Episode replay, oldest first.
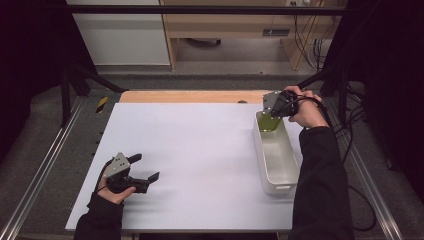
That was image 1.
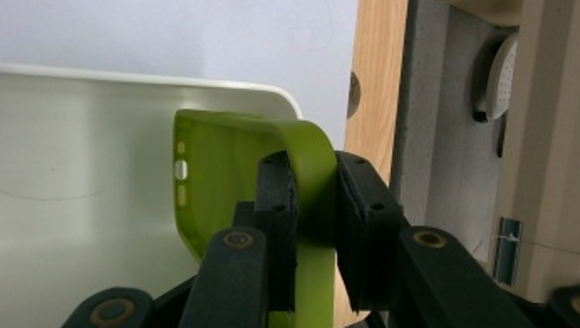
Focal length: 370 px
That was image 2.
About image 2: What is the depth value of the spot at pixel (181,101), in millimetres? 232 mm
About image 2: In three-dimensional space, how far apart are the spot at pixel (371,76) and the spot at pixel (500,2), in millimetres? 1402 mm
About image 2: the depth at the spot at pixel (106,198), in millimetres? 213 mm
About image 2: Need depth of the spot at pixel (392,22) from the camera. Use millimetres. 380 mm
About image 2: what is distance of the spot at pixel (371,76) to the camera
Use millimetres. 371 mm
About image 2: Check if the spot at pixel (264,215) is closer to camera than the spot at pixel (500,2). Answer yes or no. yes
